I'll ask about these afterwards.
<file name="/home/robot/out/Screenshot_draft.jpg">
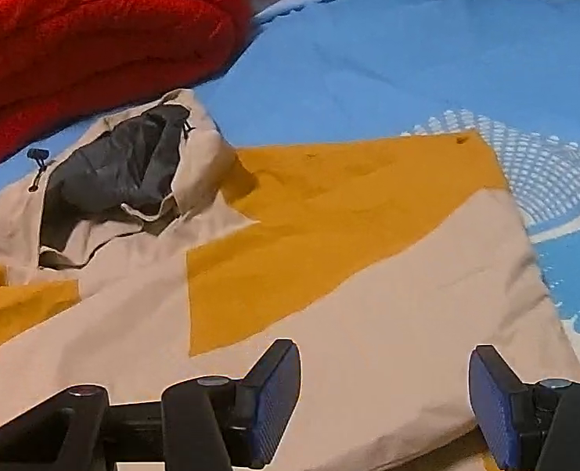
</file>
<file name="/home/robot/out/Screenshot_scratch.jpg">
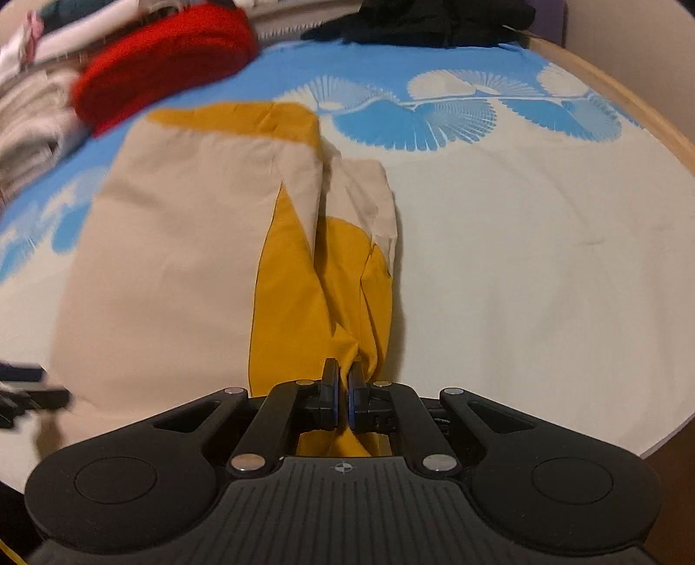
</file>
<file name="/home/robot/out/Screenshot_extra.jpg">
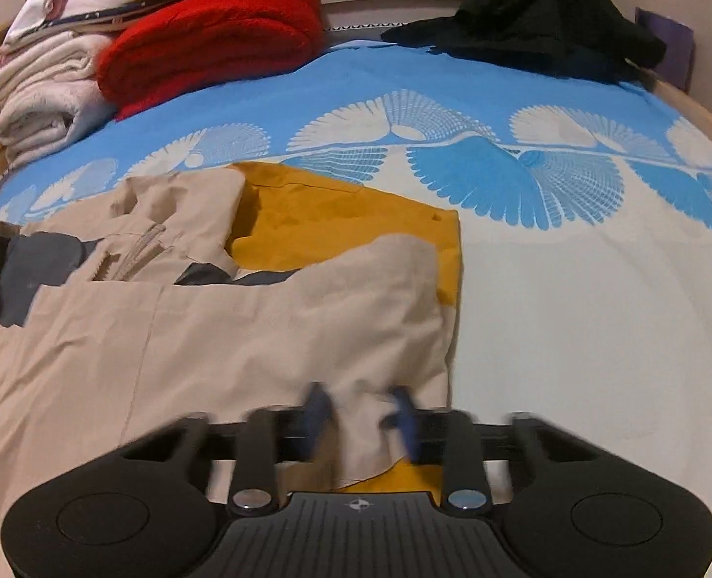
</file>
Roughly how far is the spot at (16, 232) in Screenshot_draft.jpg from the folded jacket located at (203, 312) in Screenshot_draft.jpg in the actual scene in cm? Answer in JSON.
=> {"answer_cm": 21.8}
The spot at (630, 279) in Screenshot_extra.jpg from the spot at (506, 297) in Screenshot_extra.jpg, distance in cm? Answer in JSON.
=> {"answer_cm": 12.0}
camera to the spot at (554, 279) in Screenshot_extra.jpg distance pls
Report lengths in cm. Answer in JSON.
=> {"answer_cm": 25.2}
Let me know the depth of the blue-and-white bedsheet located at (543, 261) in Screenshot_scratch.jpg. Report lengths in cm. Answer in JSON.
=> {"answer_cm": 26.0}
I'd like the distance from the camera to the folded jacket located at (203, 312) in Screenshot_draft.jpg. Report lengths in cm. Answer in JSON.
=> {"answer_cm": 37.8}
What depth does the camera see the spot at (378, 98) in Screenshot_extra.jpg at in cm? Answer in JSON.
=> {"answer_cm": 53.5}
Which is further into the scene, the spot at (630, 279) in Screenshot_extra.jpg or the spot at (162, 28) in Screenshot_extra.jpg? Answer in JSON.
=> {"answer": "spot at (162, 28) in Screenshot_extra.jpg"}
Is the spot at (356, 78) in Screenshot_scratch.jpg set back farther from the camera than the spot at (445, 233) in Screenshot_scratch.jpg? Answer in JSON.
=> {"answer": true}
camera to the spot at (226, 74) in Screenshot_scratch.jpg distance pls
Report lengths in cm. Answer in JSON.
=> {"answer_cm": 72.1}
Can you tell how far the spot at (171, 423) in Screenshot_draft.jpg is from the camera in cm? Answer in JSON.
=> {"answer_cm": 8.5}
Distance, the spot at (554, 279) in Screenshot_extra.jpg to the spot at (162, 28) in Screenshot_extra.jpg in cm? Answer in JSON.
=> {"answer_cm": 90.0}
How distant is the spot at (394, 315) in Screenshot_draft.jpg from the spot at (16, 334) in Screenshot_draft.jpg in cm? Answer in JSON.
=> {"answer_cm": 28.3}
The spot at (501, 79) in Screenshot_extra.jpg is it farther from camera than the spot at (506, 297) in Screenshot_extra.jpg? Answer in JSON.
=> {"answer": true}
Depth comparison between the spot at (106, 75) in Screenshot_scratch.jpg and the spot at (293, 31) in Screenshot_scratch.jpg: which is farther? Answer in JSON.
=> {"answer": "spot at (293, 31) in Screenshot_scratch.jpg"}
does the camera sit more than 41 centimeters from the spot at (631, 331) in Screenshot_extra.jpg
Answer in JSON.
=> {"answer": false}
